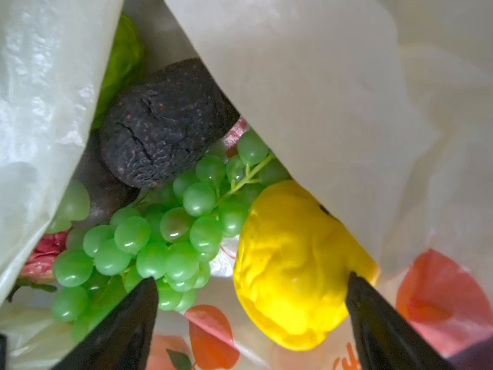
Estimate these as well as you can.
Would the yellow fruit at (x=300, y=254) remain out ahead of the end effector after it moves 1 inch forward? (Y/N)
N
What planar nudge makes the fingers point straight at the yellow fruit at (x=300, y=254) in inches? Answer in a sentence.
It needs 0.9 inches to the right and 0.1 inches up.
